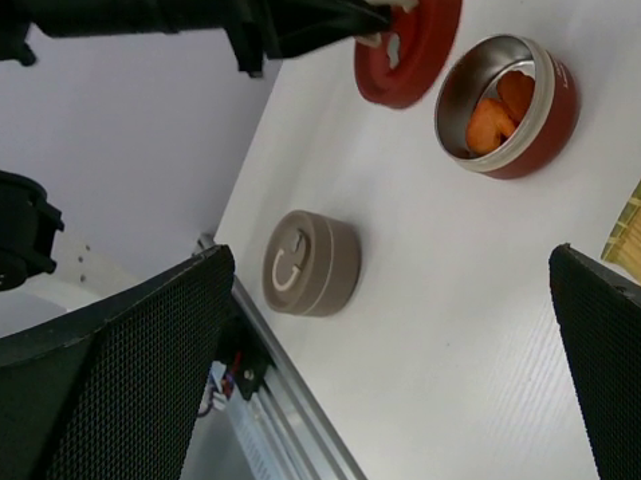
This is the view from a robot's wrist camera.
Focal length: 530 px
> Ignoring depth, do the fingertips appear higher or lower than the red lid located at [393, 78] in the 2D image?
lower
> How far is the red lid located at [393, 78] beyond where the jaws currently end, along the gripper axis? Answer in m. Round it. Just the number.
0.20
